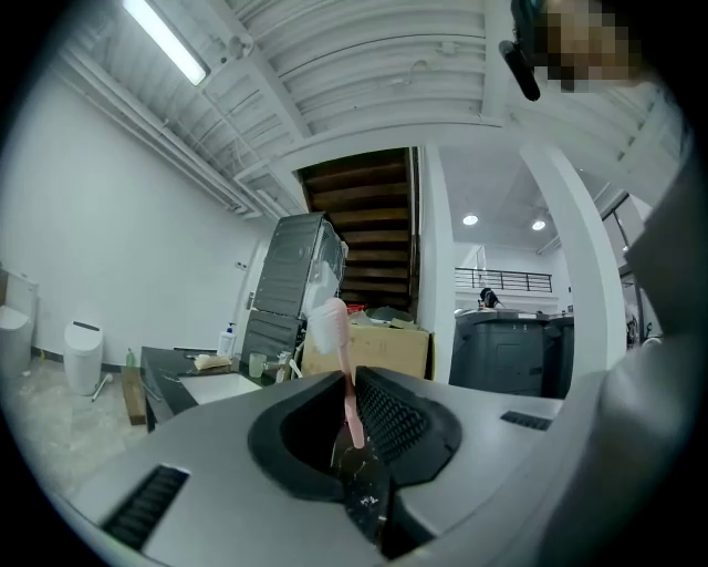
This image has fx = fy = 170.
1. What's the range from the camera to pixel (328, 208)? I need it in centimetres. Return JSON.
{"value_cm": 195.2}
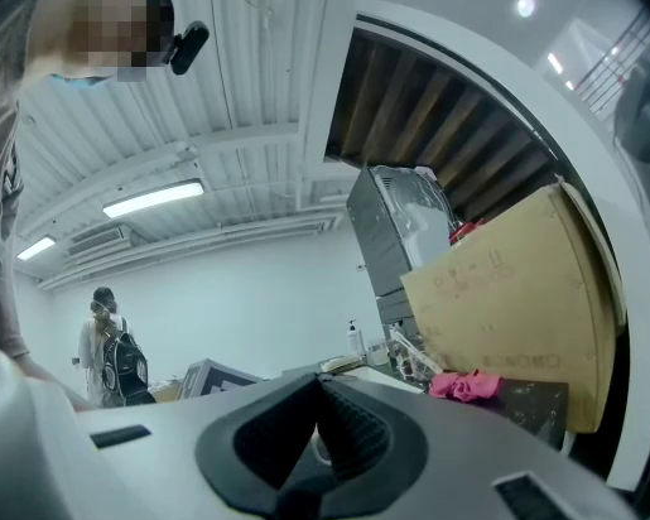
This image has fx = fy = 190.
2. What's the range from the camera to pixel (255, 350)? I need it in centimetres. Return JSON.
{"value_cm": 234.4}
